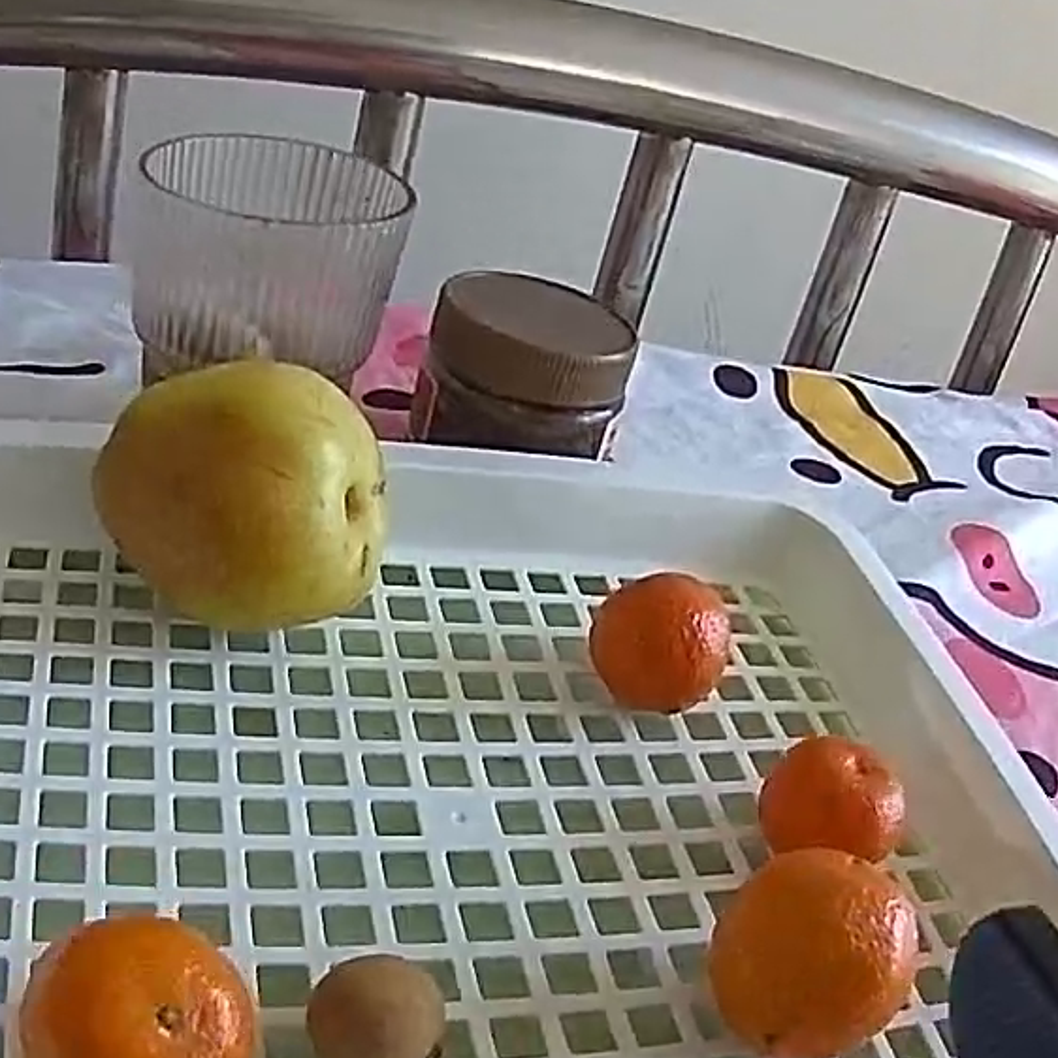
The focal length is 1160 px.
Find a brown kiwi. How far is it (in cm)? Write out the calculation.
Location: (373, 1017)
Opposite edges: (305, 1021), (445, 1021)
Span in the image = 445 - 305 = 140 px
True span ≈ 2.6 cm
Depth = focal length × true span / span in the image = 1160 × 2.6 / 140 = 21.5 cm
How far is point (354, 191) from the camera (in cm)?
35.9
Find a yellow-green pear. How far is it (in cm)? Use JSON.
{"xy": [236, 492], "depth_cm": 27.0}
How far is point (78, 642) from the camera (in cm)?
29.2
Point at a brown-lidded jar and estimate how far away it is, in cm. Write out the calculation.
Location: (526, 364)
Opposite edges: (428, 350), (627, 382)
Span in the image = √((627 - 428)² + (382 - 350)²) = 202 px
True span ≈ 6.6 cm
Depth = focal length × true span / span in the image = 1160 × 6.6 / 202 = 37.9 cm
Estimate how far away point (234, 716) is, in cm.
28.5
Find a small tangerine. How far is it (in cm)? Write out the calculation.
Location: (659, 641)
Opposite edges: (588, 642), (733, 642)
Span in the image = 733 - 588 = 145 px
True span ≈ 3.9 cm
Depth = focal length × true span / span in the image = 1160 × 3.9 / 145 = 31.2 cm
